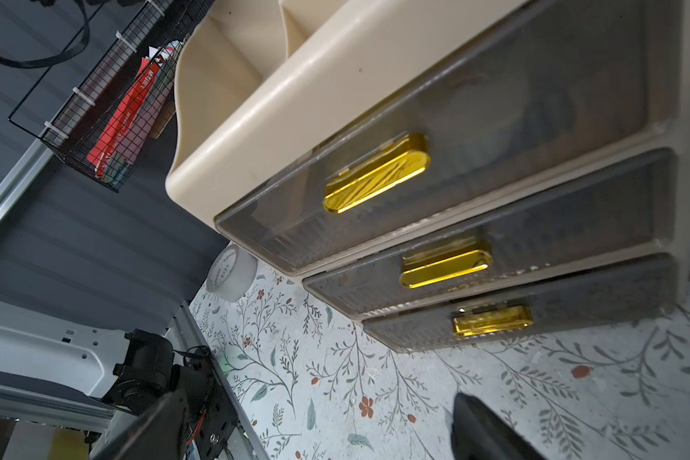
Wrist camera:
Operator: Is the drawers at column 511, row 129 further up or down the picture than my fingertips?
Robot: The drawers at column 511, row 129 is further up in the picture.
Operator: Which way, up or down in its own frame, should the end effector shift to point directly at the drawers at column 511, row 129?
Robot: It's up.
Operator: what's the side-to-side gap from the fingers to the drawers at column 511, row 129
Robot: For the drawers at column 511, row 129: 6.9 cm right.
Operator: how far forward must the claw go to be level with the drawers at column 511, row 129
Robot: Approx. 5.5 cm.
